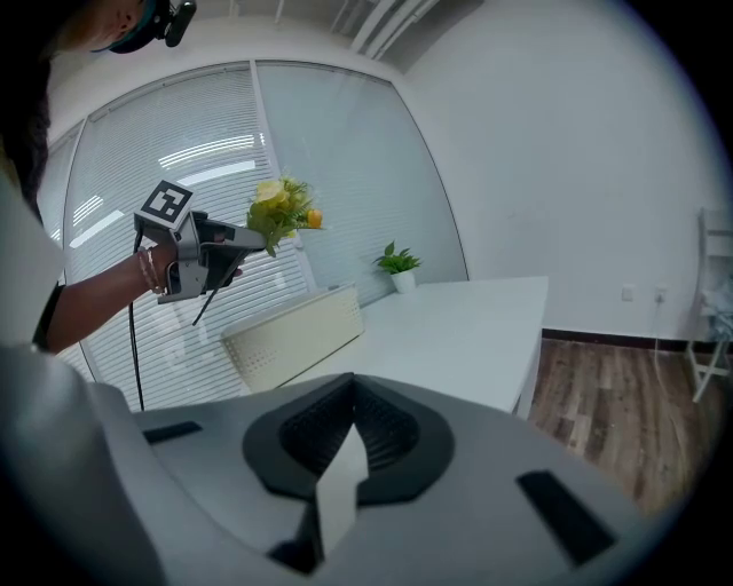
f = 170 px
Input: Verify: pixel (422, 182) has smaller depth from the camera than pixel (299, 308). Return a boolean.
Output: False
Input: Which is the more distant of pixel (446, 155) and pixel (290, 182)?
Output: Pixel (446, 155).
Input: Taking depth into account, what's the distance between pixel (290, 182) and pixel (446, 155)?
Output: About 125.1 cm.
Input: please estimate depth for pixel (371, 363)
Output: About 31.5 cm.
